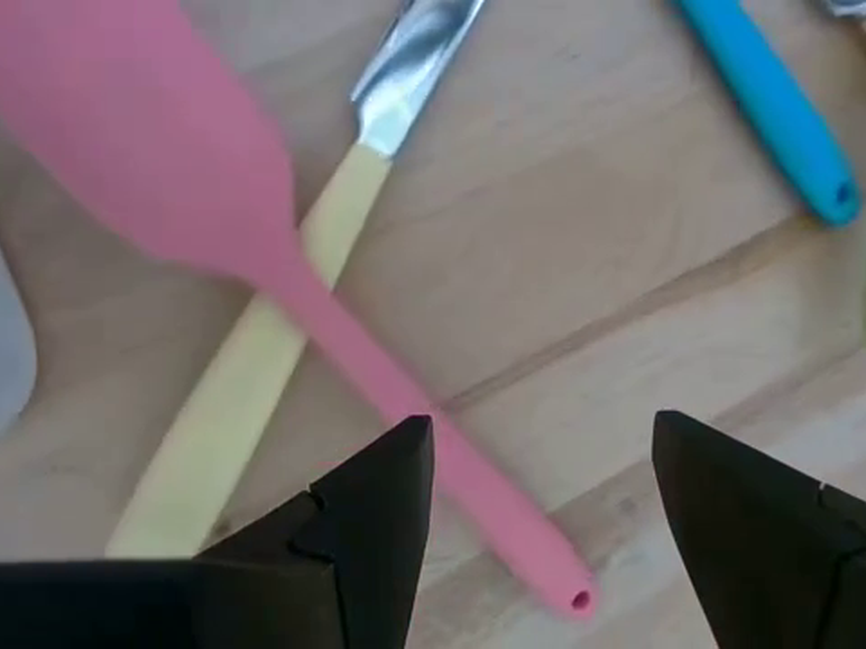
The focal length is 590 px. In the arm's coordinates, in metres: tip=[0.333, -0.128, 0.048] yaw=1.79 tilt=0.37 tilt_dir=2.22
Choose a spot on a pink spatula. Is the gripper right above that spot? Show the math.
Pink spatula: at (174, 199)
Where the gripper would land: (454, 361)
Offset right in the image ≈ -0.064 m
Offset up in the image ≈ 0.044 m
Image right, in the arm's axes = (cos(yaw), sin(yaw)) = (cos(1.79), sin(1.79)) = (-0.217, 0.976)
Image up, in the arm's axes = (-sin(yaw), cos(yaw)) = (-0.976, -0.217)
Move = offset right × image right + offset up × image up = -0.064 × (-0.217, 0.976) + 0.044 × (-0.976, -0.217) = (-0.029, -0.072) m
Goal = tip + move = (0.333, -0.128) + (-0.029, -0.072) = (0.304, -0.200) m
Length of the move = √((-0.029)² + (-0.072)²) = 0.078 m
Lined up (within 0.02 m)? 0.078 ≥ 0.02, so no
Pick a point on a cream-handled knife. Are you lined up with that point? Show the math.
Cream-handled knife: at (249, 370)
Where the gripper would land: (454, 361)
Offset right in the image ≈ -0.052 m
Offset up in the image ≈ 0.003 m
Image right, in the arm's axes = (cos(yaw), sin(yaw)) = (cos(1.79), sin(1.79)) = (-0.217, 0.976)
Image up, in the arm's axes = (-sin(yaw), cos(yaw)) = (-0.976, -0.217)
Move = offset right × image right + offset up × image up = -0.052 × (-0.217, 0.976) + 0.003 × (-0.976, -0.217) = (0.008, -0.051) m
Goal = tip + move = (0.333, -0.128) + (0.008, -0.051) = (0.341, -0.179) m
Length of the move = √(0.008² + (-0.051)²) = 0.052 m
Lined up (within 0.02 m)? 0.052 ≥ 0.02, so no
